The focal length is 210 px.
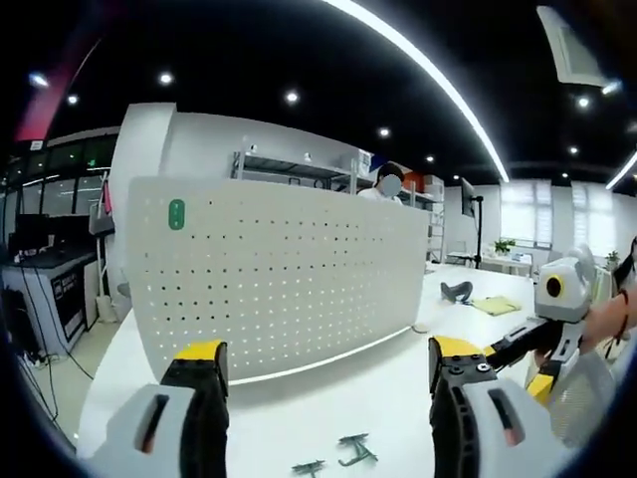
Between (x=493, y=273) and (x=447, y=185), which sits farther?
(x=447, y=185)

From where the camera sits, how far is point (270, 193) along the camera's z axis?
0.328 meters

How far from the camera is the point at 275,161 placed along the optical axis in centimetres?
227.5

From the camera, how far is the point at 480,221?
67.81 inches

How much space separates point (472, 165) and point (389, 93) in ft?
10.952

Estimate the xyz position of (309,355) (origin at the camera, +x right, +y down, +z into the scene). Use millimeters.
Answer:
(-32, 235, 400)

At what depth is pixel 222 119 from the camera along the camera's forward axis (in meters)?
2.293

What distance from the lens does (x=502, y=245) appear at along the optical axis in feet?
9.380

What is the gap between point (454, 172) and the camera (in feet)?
15.277

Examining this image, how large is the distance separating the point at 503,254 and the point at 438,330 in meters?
3.666

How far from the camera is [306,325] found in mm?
388

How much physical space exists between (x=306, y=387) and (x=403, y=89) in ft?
10.300

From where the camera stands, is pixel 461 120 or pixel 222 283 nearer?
pixel 222 283

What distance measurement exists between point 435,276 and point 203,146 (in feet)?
9.664

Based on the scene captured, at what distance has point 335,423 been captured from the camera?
0.244m

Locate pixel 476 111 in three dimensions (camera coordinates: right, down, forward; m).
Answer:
(2.334, -2.035, 2.093)

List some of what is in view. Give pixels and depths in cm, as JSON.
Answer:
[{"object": "small green tag", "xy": [176, 213], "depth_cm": 25.1}, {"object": "white perforated mounting panel", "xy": [279, 290], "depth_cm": 35.3}]

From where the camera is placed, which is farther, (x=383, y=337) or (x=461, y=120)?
(x=461, y=120)
